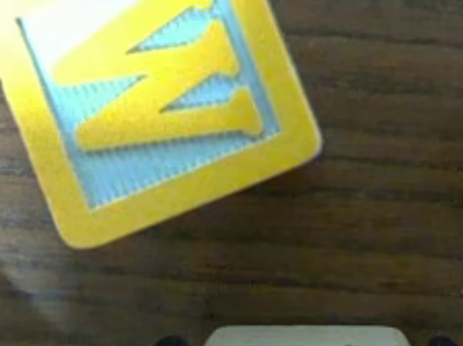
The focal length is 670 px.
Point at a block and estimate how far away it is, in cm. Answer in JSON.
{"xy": [130, 33], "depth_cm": 7.2}
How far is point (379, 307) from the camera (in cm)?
10.1
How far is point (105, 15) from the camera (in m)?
0.07
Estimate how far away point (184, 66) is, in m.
0.07
